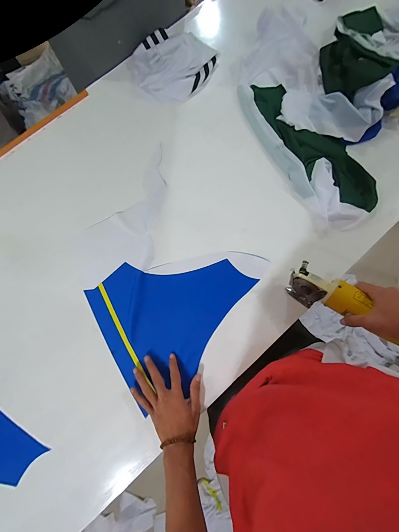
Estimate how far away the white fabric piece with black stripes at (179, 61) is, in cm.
68.2
